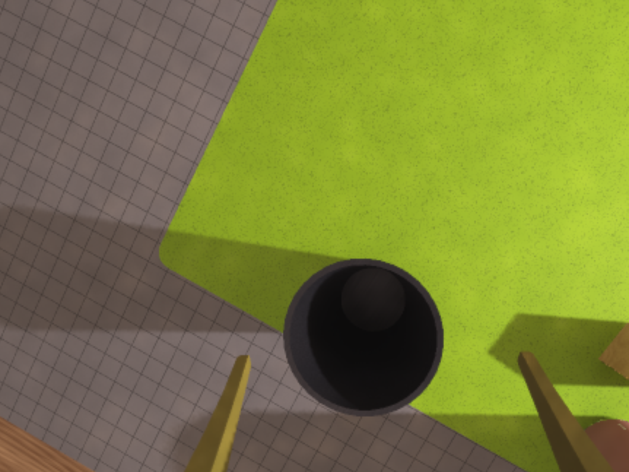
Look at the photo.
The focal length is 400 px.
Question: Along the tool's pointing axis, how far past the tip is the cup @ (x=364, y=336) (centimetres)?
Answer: Approx. 11.2 centimetres.

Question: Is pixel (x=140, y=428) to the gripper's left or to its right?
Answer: Left.

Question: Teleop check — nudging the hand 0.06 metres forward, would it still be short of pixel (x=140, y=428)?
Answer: Yep.

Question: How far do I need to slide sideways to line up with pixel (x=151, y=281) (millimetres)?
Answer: Left 165 millimetres.

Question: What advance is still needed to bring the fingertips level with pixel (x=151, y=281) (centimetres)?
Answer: Approx. 15.9 centimetres.

